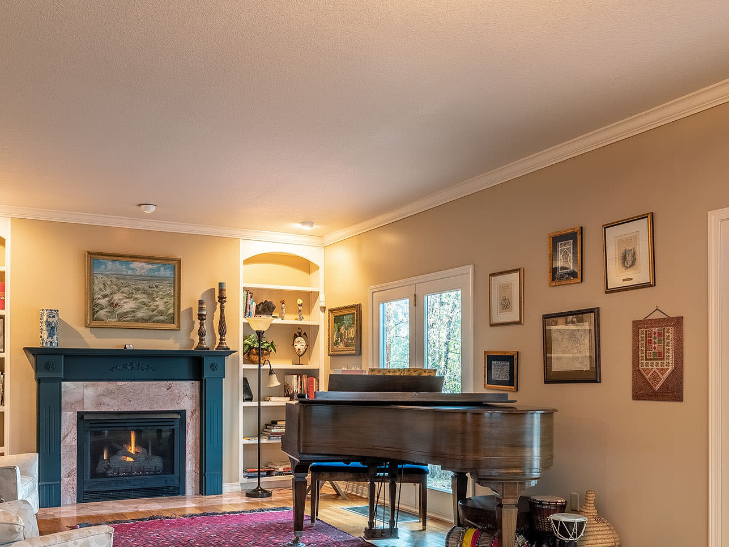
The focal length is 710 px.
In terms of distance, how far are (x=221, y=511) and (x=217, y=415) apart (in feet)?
3.96

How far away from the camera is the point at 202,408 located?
6.51 meters

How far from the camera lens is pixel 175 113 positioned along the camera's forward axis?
4000mm

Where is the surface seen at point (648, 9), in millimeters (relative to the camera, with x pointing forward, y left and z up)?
(3008, -1108, 1014)

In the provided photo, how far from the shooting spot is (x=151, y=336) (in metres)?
6.66

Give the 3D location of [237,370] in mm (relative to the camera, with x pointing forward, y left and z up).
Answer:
(6909, 1282, -988)

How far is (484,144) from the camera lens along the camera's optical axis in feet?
15.2

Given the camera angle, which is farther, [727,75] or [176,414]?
[176,414]

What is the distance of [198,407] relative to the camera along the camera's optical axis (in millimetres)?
6550

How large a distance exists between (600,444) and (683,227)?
4.33ft

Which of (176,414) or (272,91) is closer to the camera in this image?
(272,91)

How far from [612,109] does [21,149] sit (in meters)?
3.59

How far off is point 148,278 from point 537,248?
3.68m

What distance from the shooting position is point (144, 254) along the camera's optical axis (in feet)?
21.9

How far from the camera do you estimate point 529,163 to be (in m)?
4.93

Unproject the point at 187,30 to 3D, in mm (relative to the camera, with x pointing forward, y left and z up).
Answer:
(3089, 753, 996)

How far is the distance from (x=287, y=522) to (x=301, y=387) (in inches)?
90.7

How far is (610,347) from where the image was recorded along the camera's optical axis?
13.9 ft

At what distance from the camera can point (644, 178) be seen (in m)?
4.17

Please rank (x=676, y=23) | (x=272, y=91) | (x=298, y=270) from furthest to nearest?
(x=298, y=270) → (x=272, y=91) → (x=676, y=23)

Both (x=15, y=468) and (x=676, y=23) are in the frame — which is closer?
(x=676, y=23)

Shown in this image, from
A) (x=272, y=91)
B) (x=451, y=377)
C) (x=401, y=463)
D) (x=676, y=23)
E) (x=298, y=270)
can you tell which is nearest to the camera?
(x=676, y=23)

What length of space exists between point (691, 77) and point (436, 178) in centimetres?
204
